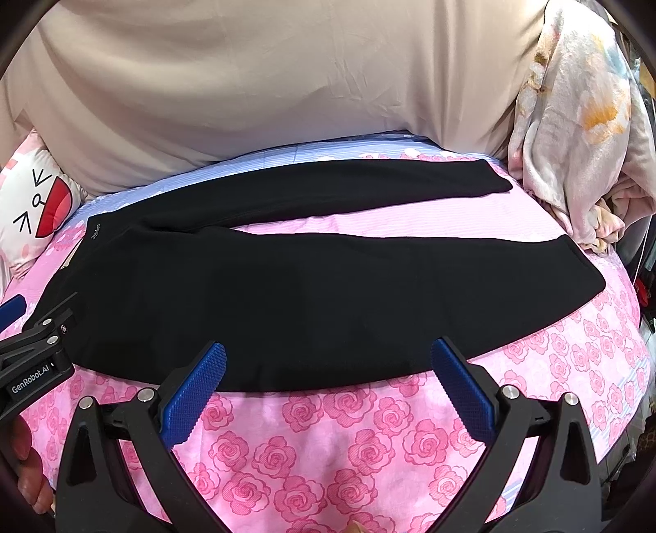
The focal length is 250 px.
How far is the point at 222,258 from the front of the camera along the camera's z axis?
0.878 ft

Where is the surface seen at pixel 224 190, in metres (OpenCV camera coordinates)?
(-0.167, -0.123, 0.377)

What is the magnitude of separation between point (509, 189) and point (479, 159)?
4.07 inches

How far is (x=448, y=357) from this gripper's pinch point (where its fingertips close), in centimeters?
6.2

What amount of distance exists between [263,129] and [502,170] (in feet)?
1.750

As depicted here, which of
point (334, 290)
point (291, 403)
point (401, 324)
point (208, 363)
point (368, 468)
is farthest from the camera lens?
point (334, 290)

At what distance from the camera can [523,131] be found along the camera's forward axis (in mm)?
358

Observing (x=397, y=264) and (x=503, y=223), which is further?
(x=503, y=223)

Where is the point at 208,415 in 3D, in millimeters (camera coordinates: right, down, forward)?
(-89, 113, 151)

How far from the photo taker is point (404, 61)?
0.344 m

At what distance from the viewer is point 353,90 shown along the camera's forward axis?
0.387 meters

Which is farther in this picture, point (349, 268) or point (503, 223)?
point (503, 223)

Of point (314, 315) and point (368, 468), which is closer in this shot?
point (368, 468)

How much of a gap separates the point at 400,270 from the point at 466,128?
0.441 metres

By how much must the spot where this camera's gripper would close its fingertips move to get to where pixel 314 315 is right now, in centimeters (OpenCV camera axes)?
(-1.1, 0.5, 8.3)

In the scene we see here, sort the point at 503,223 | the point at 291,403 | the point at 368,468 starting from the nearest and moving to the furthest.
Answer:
the point at 368,468 → the point at 291,403 → the point at 503,223

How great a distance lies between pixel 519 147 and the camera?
15.12 inches

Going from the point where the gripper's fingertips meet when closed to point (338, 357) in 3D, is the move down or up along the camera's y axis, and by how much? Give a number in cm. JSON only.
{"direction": "down", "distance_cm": 3.3}

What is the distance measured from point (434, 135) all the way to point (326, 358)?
534 mm

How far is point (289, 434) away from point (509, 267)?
275 millimetres

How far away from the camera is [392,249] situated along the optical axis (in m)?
0.264

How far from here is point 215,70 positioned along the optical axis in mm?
305

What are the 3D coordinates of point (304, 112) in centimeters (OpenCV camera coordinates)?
(-4.2, -29.3, 41.5)

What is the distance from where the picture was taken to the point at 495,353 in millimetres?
173

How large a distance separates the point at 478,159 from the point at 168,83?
634 mm

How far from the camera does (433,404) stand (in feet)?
0.501

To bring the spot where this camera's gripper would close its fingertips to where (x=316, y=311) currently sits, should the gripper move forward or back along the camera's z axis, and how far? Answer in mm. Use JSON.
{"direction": "forward", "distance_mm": 86}
